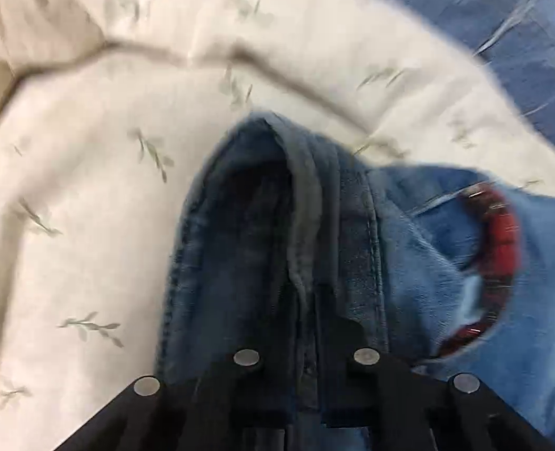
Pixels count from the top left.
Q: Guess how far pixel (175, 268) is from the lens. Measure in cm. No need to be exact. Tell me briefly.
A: 11 centimeters.
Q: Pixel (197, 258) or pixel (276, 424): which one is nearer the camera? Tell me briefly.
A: That would be pixel (276, 424).
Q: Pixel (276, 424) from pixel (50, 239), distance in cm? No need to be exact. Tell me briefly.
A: My estimate is 11 centimeters.
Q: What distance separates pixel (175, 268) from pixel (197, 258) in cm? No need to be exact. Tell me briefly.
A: Looks like 1 centimeter.
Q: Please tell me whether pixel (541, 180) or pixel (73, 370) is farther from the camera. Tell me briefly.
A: That's pixel (541, 180).
